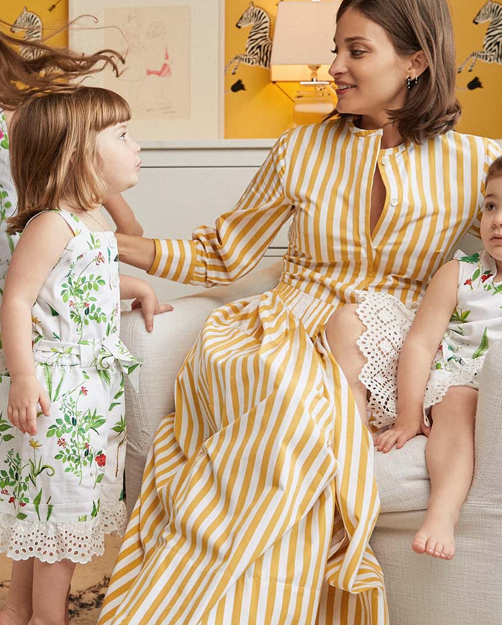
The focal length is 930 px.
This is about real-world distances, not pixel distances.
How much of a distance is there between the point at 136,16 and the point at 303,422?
2.22 metres

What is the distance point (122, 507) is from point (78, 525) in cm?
10

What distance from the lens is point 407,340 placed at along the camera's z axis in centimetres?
140

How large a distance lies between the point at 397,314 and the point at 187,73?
1.84 metres

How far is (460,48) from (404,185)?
1.60 meters

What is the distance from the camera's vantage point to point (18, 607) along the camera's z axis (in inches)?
56.7

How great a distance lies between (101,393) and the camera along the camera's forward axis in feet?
4.55

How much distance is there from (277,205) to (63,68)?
0.44 m

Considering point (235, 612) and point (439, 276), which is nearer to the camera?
point (235, 612)

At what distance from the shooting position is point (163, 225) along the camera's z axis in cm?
235

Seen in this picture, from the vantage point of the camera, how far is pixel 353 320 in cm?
144

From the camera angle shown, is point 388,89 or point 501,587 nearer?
point 501,587

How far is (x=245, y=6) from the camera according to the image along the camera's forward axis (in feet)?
10.1

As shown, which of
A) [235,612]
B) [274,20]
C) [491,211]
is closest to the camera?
[235,612]

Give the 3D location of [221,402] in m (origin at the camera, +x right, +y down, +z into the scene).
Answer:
(-0.04, 0.13, 1.34)

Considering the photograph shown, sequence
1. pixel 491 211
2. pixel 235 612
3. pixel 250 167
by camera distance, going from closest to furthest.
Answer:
1. pixel 235 612
2. pixel 491 211
3. pixel 250 167

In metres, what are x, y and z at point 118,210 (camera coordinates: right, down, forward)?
(-0.24, -0.19, 1.70)

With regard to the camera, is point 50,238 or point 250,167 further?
point 250,167

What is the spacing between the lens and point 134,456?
1.49 meters

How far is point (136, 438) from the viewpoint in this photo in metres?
1.49

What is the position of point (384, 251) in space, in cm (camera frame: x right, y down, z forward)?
(22, -10, 155)

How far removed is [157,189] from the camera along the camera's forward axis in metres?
2.34

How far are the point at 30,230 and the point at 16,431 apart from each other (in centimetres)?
30
